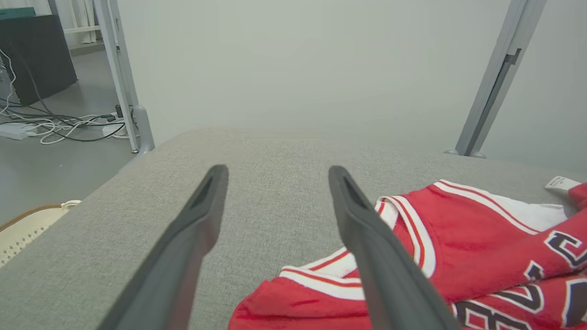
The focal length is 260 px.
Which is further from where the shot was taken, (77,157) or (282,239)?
(77,157)

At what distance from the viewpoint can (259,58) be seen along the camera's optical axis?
67.4 centimetres

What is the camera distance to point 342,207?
0.087 m

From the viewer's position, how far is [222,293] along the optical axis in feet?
0.662

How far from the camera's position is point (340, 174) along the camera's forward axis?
0.098 m

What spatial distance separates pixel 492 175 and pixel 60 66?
2.157 m

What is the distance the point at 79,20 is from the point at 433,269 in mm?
3660

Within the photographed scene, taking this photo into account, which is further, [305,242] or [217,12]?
[217,12]

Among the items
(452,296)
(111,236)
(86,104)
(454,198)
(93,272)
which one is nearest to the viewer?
(452,296)

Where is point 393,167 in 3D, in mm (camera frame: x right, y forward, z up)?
(138, 362, -4)

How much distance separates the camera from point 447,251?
0.764 feet

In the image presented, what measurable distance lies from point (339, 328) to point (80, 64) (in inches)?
116.05

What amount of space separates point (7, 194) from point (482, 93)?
4.660ft

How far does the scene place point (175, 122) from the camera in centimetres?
84.1

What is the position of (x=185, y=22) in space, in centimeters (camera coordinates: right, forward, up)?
(-28.7, 66.7, 37.8)

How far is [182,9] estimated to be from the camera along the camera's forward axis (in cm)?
65.3

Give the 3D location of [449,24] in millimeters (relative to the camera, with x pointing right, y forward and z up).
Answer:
(334, 546, 301)

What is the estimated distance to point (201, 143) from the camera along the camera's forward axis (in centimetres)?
41.5

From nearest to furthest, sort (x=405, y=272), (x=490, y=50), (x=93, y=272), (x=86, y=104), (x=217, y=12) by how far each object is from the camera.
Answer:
(x=405, y=272) → (x=93, y=272) → (x=490, y=50) → (x=217, y=12) → (x=86, y=104)

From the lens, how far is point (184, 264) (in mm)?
66

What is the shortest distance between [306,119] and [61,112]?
4.603 ft

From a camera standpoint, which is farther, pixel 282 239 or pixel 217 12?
pixel 217 12

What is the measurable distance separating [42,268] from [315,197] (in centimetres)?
26.0
